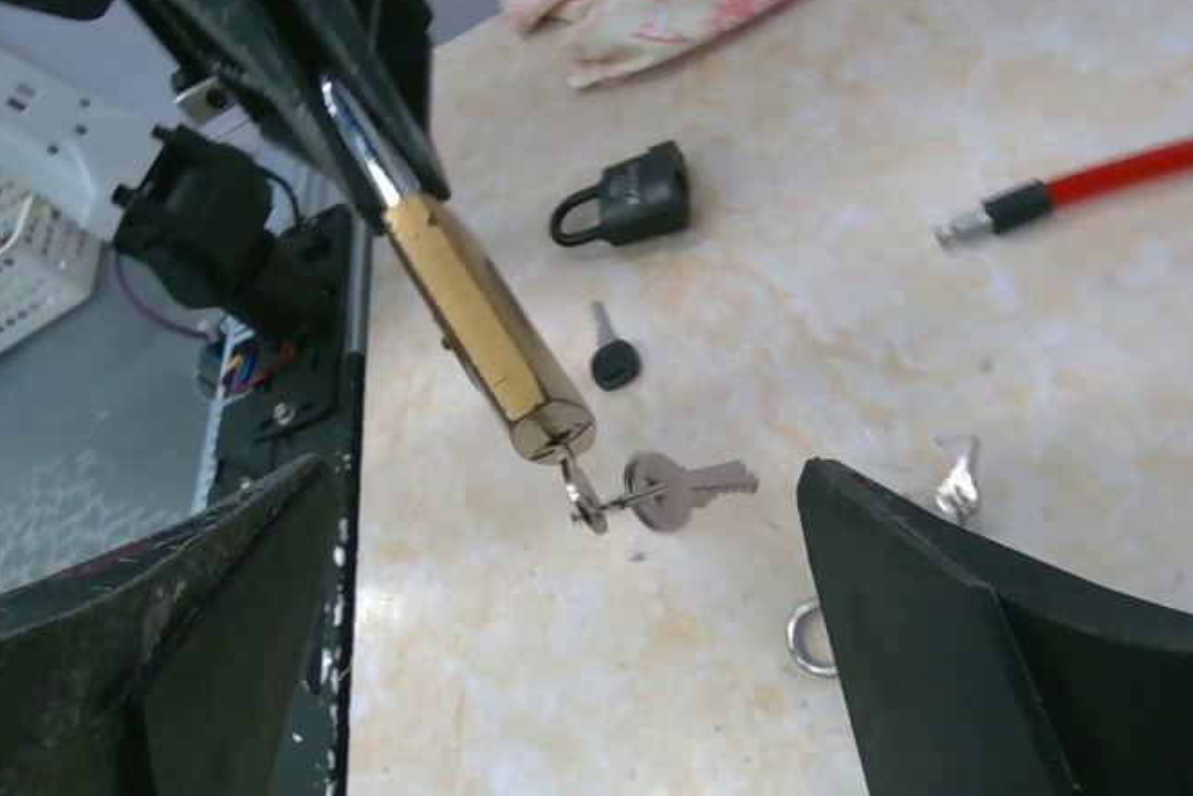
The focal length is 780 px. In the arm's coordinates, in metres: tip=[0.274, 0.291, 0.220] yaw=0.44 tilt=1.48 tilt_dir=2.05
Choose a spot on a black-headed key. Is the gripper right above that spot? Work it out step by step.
Black-headed key: pixel (614, 363)
Where the gripper would land: (575, 475)
Offset right in the image ~ -0.070 m (measured parallel to the ground, though from here the point appears right of the landing spot)
Offset up in the image ~ 0.171 m
Image right, in the arm's axes = (cos(yaw), sin(yaw)) = (cos(0.44), sin(0.44)) = (0.905, 0.426)
Image up, in the arm's axes = (-sin(yaw), cos(yaw)) = (-0.426, 0.905)
Move = offset right * image right + offset up * image up = -0.070 * (0.905, 0.426) + 0.171 * (-0.426, 0.905) = (-0.136, 0.125) m
New position = tip + move = (0.274, 0.291) + (-0.136, 0.125) = (0.138, 0.416) m
Distance to move = sqrt((-0.136)**2 + 0.125**2) = 0.185 m
Lined up (within 0.02 m)? 0.185 >= 0.02, so no
